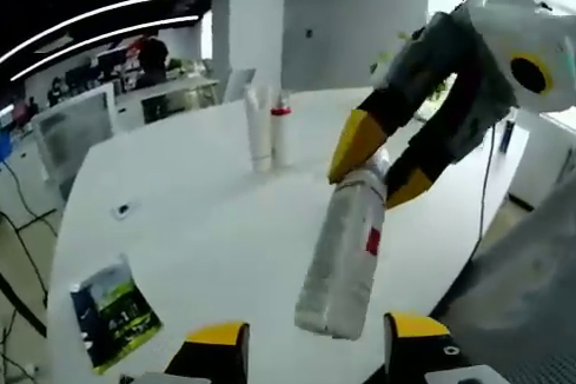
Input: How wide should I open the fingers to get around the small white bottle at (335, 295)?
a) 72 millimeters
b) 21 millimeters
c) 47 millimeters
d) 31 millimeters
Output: d
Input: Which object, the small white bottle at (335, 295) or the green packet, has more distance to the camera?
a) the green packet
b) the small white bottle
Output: a
